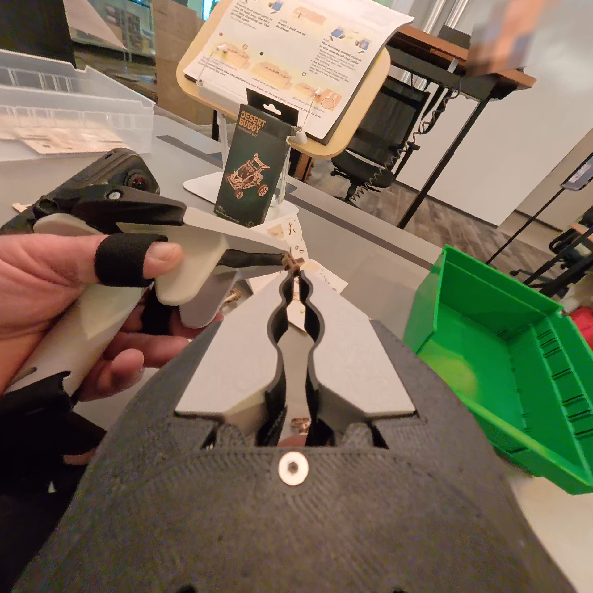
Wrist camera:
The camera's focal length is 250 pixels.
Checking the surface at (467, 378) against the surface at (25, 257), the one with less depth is the surface at (25, 257).
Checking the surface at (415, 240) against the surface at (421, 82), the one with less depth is the surface at (415, 240).
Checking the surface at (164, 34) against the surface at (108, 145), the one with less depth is the surface at (108, 145).
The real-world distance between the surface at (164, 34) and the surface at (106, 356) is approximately 3921 mm.
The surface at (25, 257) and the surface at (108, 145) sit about 550 mm from each other.
